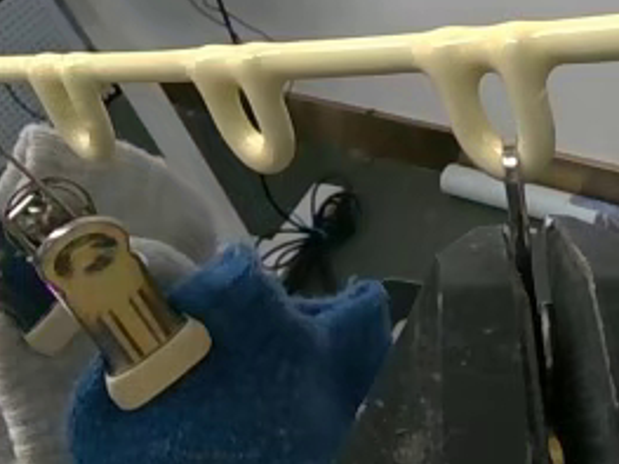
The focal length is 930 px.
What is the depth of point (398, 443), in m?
0.065
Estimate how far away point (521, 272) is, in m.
0.083
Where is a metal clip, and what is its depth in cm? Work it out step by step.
Location: (116, 323)
Edges: (55, 231), (171, 380)
Span in pixels = sqrt((171 - 55)^2 + (380 - 231)^2) = 189 px
Real span ≈ 2.8 cm
Distance from the camera = focal length * real span / span in pixels = 930 * 2.8 / 189 = 13.8 cm
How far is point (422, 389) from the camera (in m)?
0.069
